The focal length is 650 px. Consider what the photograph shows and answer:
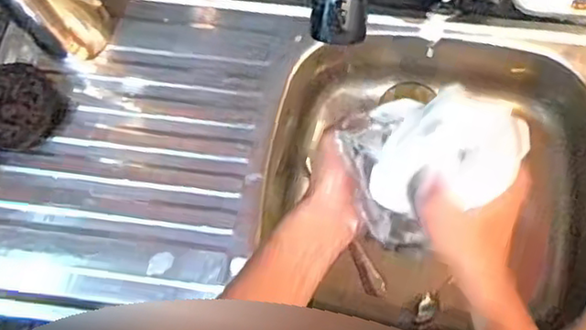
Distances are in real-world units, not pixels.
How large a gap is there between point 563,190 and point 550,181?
0.062ft

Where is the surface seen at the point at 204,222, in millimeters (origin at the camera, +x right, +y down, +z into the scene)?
(-92, 60, 728)

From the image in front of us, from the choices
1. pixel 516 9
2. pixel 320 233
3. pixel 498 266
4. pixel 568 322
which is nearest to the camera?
pixel 498 266

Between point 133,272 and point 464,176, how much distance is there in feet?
1.330

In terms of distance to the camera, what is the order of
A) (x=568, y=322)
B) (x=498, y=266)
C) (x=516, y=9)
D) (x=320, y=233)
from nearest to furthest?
(x=498, y=266)
(x=320, y=233)
(x=568, y=322)
(x=516, y=9)

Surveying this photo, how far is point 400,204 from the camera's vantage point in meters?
0.504

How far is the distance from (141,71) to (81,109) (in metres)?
0.080

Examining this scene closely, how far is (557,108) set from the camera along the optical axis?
0.794 m

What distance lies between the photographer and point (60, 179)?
77.0cm

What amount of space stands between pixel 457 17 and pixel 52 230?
0.512 m

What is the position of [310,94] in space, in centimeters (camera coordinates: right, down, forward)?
(2.5, -9.1, 83.5)

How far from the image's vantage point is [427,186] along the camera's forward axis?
1.575 ft

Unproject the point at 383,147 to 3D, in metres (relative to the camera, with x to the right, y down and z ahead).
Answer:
(0.071, -0.014, 0.497)

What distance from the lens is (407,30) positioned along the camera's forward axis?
0.753m

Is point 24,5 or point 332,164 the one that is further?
point 24,5

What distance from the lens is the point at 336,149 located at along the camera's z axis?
0.547 metres

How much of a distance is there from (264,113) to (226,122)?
45 millimetres

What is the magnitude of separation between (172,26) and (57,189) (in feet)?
0.817

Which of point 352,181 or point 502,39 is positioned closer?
point 352,181

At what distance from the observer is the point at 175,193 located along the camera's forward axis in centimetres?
74.6

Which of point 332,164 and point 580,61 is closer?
point 332,164

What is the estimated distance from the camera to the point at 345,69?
0.846 m

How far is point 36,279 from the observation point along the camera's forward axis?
748 millimetres
